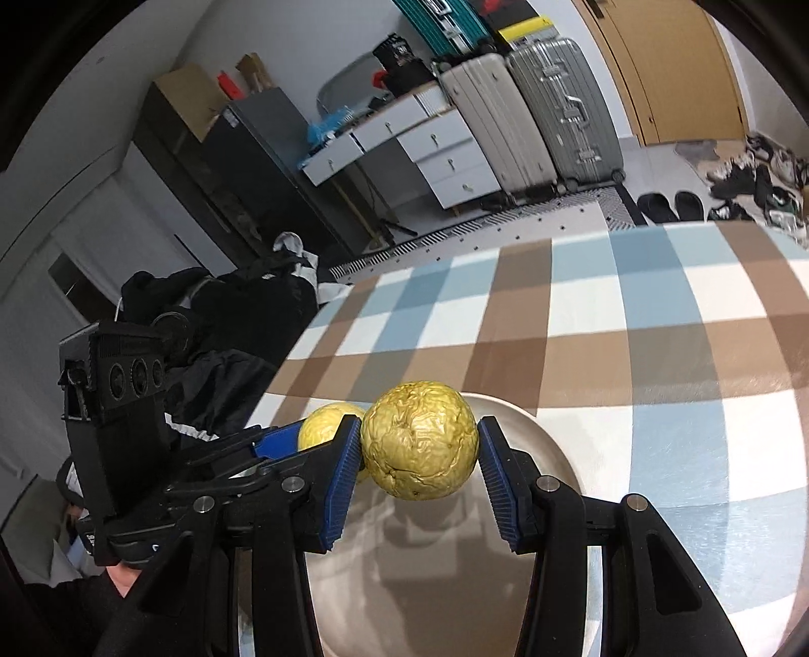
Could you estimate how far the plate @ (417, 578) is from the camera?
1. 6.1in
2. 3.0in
1. 6.1in
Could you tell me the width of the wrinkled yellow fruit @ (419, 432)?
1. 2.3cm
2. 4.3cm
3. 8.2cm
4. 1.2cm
2. 4.3cm
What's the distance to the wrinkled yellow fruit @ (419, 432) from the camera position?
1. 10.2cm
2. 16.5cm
1. 10.2cm
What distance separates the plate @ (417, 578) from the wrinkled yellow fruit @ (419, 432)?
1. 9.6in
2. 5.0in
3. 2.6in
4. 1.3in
2. 5.0in
